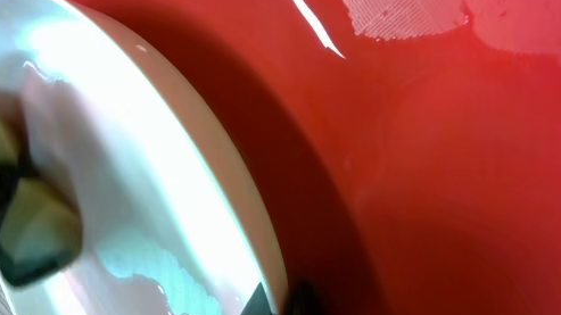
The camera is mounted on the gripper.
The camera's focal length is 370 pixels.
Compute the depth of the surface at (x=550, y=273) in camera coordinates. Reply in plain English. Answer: Depth: 6.3 cm.
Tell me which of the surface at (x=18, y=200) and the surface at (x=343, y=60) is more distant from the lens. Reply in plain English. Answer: the surface at (x=18, y=200)
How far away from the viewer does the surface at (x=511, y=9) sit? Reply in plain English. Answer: Around 5.6 cm.
